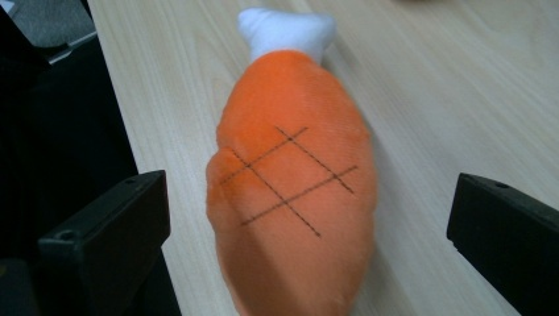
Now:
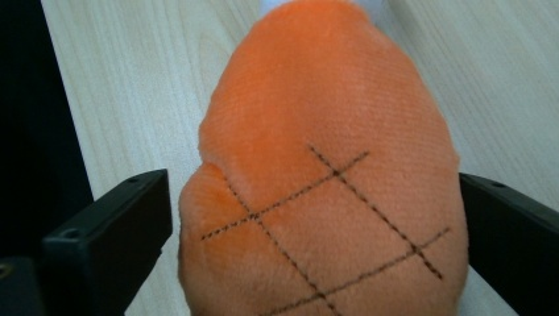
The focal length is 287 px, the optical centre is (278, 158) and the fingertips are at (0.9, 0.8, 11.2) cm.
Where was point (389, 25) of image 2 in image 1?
[338, 62]
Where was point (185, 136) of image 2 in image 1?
[205, 144]
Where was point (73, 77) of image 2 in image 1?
[128, 112]
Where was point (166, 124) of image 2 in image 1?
[193, 137]
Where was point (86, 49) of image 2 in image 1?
[137, 93]
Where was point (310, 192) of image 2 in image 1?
[277, 149]
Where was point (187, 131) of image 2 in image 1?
[207, 140]
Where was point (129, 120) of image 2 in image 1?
[167, 137]
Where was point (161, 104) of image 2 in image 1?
[188, 124]
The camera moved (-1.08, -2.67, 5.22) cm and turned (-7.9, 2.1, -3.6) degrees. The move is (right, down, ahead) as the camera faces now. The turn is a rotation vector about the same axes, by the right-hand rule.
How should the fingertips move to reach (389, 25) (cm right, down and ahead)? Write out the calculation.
Same point in image 1: (338, 62)
Lens distortion: small
With the camera's turn undone = (338, 62) rotated by (7.9, -2.1, 3.6) degrees = (338, 20)
Shift in x = 338 − 389 = -51 px
Pixels from centre = 338 − 278 = 60 px
Depth = (focal length × move right − pixels from centre × move ahead) ÷ shift = (287 × (-1.08) − 60 × 5.22) ÷ (-51) = (-309.96 − 313.2) ÷ (-51) = -623.16 ÷ (-51) = 12.2 cm
Right of the camera = (x − centre x) × depth ÷ focal length = (389 − 278) × 12.2 ÷ 287 = 4.7 cm
Down from the camera = (y − centre y) × depth ÷ focal length = (25 − 158) × 12.2 ÷ 287 = -5.7 cm
From the fingertips = (right, down, depth) − fingertips = (4.7, -5.7, 12.2) − (0.9, 0.8, 11.2) = (3.8, -6.5, 1.0) cm
Between the fingers? no
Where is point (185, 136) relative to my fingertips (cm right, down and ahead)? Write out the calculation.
Same point in image 1: (205, 144)
Lens distortion: small
With the camera's turn undone = (205, 144) rotated by (7.9, -2.1, 3.6) degrees = (195, 98)
Shift in y = 98 − 136 = -38 px
Pixels from centre = 98 − 158 = -60 px
Depth = (focal length × move down − pixels from centre × move ahead) ÷ shift = (287 × (-2.67) − (-60) × 5.22) ÷ (-38) = (-766.29 − (-313.2)) ÷ (-38) = -453.09 ÷ (-38) = 11.9 cm
Right of the camera = (x − centre x) × depth ÷ focal length = (185 − 278) × 11.9 ÷ 287 = -3.9 cm
Down from the camera = (y − centre y) × depth ÷ focal length = (136 − 158) × 11.9 ÷ 287 = -0.9 cm
From the fingertips = (right, down, depth) − fingertips = (-3.9, -0.9, 11.9) − (0.9, 0.8, 11.2) = (-4.8, -1.7, 0.7) cm
Between the fingers? maybe
